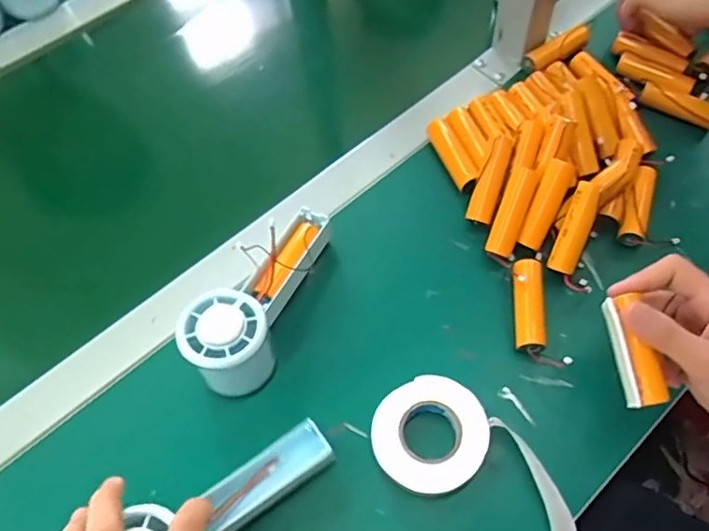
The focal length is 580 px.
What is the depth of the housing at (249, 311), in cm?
42.7
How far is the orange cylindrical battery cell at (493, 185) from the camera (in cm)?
47.2
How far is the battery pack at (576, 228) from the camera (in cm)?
45.0
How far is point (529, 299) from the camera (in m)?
0.43
